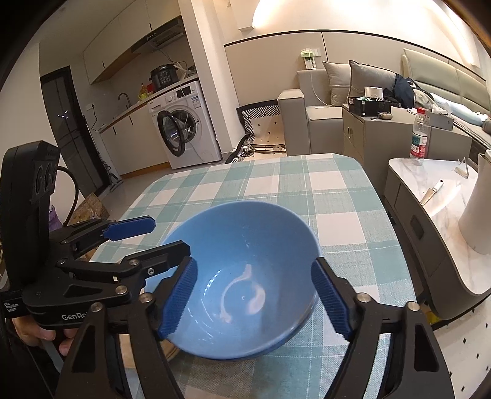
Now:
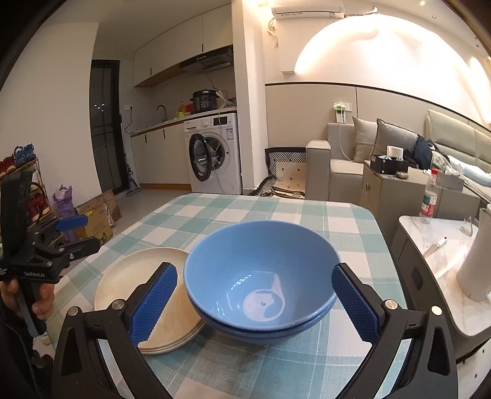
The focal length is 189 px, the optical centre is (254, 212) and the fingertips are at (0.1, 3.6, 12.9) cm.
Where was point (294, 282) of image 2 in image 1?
[274, 268]
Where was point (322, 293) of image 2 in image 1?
[307, 279]
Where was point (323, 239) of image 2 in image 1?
[299, 219]
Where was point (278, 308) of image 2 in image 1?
[260, 300]
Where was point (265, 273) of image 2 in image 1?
[241, 264]
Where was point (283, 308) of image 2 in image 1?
[265, 300]
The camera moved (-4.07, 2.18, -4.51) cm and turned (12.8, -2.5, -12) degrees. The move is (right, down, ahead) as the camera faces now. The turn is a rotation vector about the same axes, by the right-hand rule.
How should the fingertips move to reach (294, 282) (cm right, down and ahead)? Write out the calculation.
Match in image 1: (274, 268)
Lens distortion: too large to triangulate
Depth ≈ 23.9 cm
Right of the camera ≈ 5.4 cm
Down from the camera ≈ 9.6 cm
From the fingertips = (right, down, depth) − fingertips = (5.4, 9.6, 23.9) − (0.1, 3.6, 12.9) = (5.3, 6.0, 11.0) cm
Between the fingers? no
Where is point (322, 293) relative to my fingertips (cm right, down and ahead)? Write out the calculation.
Match in image 1: (307, 279)
Lens distortion: significant, but it mostly cancels in the depth
Without the rotation = (307, 279) rotated by (-12.8, 2.5, 12) degrees = (301, 345)
Shift in y = 345 − 293 = 52 px
Pixels from centre = 345 − 212 = 133 px
Depth = (focal length × move down − pixels from centre × move ahead) ÷ shift = (189 × 2.18 − 133 × (-4.51)) ÷ 52 = (412.02 − (-599.83)) ÷ 52 = 1011.85 ÷ 52 = 19.5 cm
Right of the camera ≈ 7.9 cm
Down from the camera ≈ 9.4 cm
From the fingertips = (right, down, depth) − fingertips = (7.9, 9.4, 19.5) − (0.1, 3.6, 12.9) = (7.8, 5.8, 6.6) cm
Between the fingers? no
